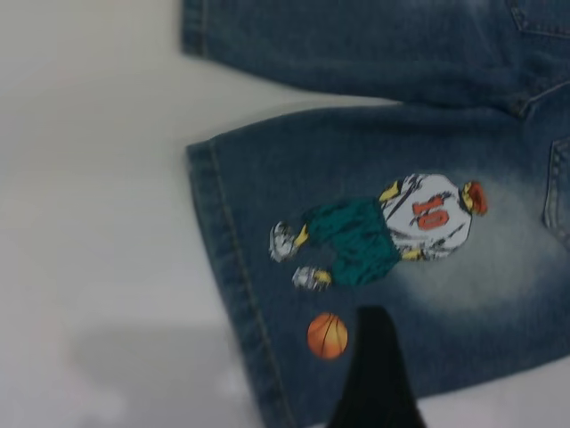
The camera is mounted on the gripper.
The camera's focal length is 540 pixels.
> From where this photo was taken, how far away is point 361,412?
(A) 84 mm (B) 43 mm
(A)
